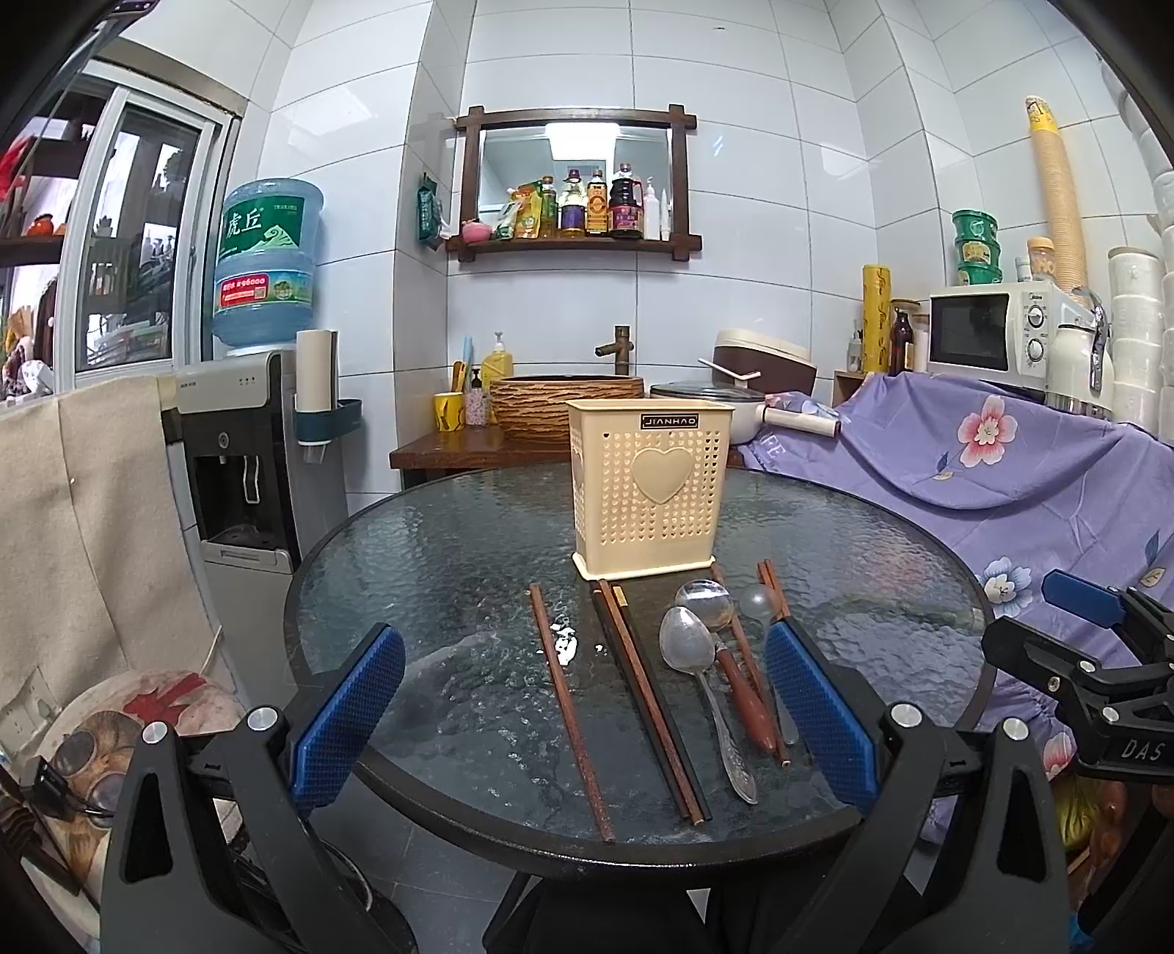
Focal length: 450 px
If the tap located at (623,352) were picked up and set down right beside the steel spoon located at (690,650), would it have moved mostly toward the camera or away from the camera? toward the camera
With +z pointing forward from the camera, does the tap located at (623,352) have the greater z coordinate compared with the steel spoon located at (690,650)? yes
In a y-up frame laid over the photo, is the y component of the offset vector from the tap located at (623,352) toward the wooden-handled spoon located at (709,602) negative or positive? negative
